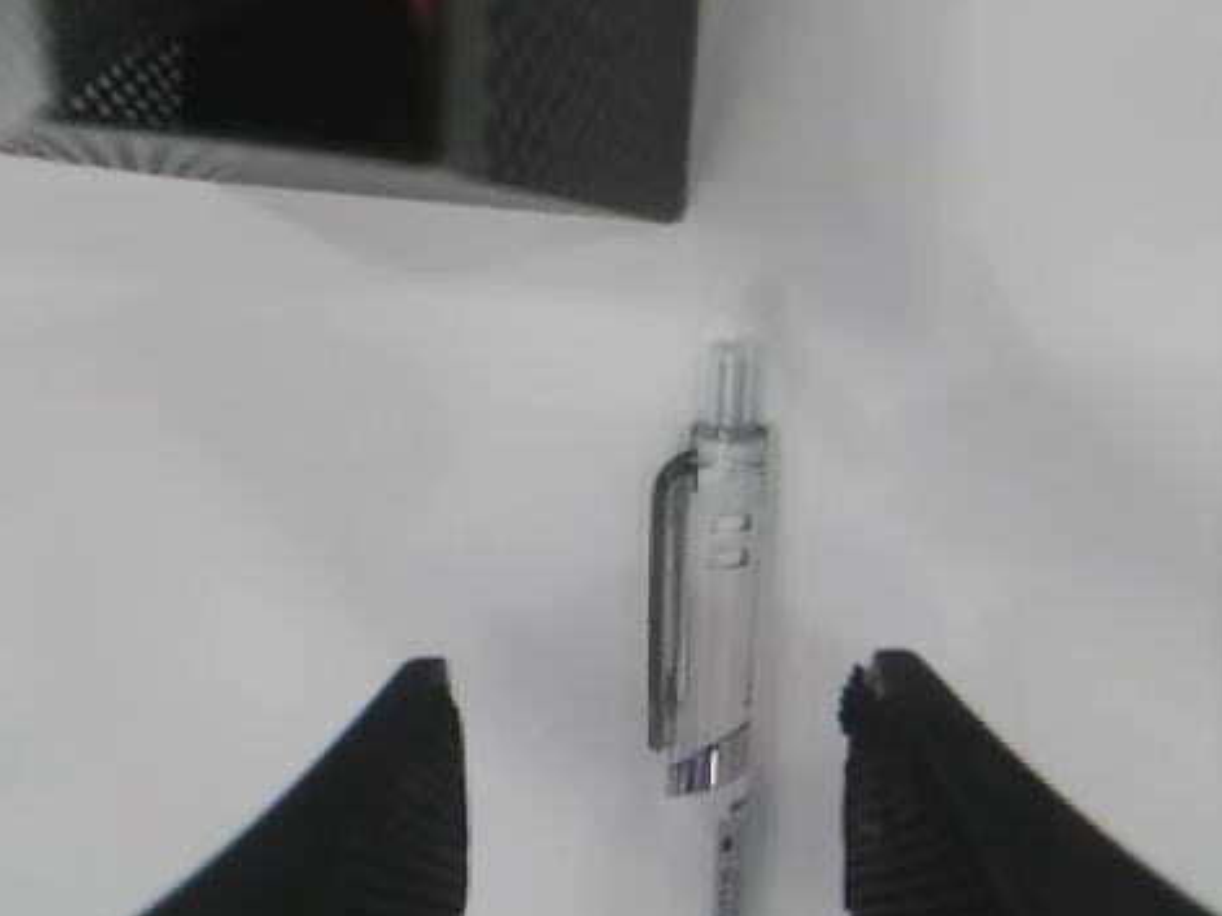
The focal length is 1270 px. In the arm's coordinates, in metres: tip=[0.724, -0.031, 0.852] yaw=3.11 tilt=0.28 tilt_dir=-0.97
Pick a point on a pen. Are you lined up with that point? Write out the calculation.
Pen: pixel (712, 512)
Where the gripper would land: (709, 525)
Offset right in the image ≈ 0.000 m
Offset up in the image ≈ 0.002 m
Image right, in the arm's axes = (cos(yaw), sin(yaw)) = (cos(3.11), sin(3.11)) = (-1.000, 0.032)
Image up, in the arm's axes = (-sin(yaw), cos(yaw)) = (-0.032, -1.000)
Move = offset right × image right + offset up × image up = 0.000 × (-1.000, 0.032) + 0.002 × (-0.032, -1.000) = (0.000, -0.002) m
Goal = tip + move = (0.724, -0.031) + (0.000, -0.002) = (0.724, -0.033) m
Distance to move = √(0.000² + (-0.002)²) = 0.002 m
Lined up (within 0.02 m)? 0.002 < 0.02, so yes
